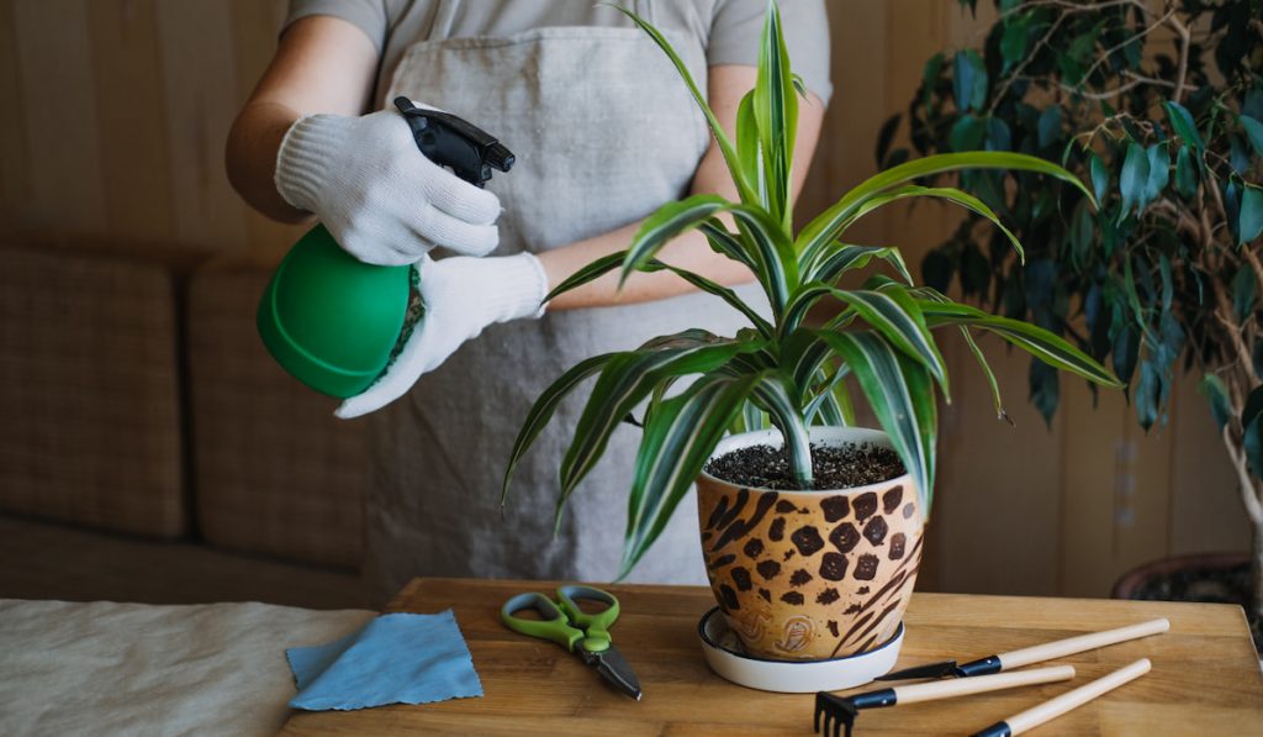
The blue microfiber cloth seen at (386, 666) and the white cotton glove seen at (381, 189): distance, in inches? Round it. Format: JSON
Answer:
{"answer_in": 14}
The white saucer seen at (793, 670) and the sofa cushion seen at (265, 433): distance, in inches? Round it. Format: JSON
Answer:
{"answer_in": 60}
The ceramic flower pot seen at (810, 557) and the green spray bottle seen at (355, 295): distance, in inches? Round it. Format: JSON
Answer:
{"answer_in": 15}
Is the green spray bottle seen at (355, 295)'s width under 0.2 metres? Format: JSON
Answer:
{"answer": true}
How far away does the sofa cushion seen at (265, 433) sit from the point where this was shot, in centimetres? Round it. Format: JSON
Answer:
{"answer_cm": 268}
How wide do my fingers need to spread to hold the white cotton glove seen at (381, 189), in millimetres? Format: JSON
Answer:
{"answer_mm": 103}
